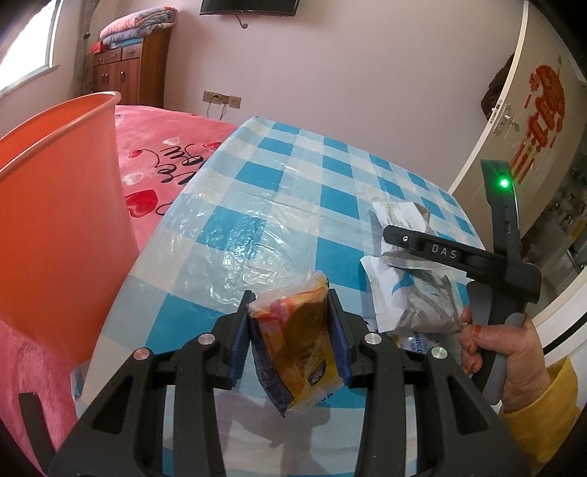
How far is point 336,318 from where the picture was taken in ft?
0.303

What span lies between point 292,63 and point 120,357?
1617mm

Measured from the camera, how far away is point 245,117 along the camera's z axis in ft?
4.916

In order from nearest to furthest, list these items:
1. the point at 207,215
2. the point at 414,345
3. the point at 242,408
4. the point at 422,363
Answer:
the point at 422,363 < the point at 242,408 < the point at 414,345 < the point at 207,215

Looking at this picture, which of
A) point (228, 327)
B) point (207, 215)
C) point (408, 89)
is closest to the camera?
point (228, 327)

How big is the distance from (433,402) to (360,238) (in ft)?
0.749

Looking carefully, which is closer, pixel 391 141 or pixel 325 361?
pixel 325 361

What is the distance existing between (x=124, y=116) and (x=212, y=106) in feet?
3.550

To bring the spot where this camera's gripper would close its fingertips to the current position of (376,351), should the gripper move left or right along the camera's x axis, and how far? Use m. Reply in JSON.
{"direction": "right", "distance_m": 0.031}

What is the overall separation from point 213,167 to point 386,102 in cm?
137.1

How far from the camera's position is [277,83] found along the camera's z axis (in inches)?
49.78

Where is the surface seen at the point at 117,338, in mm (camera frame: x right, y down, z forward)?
(-123, 70, 114)

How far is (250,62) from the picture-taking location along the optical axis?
119.7cm

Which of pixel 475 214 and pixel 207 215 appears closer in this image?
pixel 207 215

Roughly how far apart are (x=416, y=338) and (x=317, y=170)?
0.279m

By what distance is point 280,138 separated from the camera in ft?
1.314

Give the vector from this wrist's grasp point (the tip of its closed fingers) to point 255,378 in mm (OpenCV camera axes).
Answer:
(-23, 60, 1)

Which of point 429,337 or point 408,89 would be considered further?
point 408,89

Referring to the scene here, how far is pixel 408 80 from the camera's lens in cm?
99.1

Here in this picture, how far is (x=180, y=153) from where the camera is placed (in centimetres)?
49.5

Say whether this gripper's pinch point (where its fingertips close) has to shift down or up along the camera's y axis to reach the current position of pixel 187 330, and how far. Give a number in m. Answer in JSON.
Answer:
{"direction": "down", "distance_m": 0.030}

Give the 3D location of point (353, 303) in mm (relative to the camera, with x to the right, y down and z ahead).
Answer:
(59, 59, 197)

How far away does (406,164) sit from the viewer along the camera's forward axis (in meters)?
1.377

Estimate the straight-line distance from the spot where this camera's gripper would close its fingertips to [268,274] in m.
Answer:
0.066

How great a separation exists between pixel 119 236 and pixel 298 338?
0.161 metres

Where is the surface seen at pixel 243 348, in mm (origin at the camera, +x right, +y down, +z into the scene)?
(-19, 45, 84)

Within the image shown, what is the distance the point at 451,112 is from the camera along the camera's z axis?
1.011m
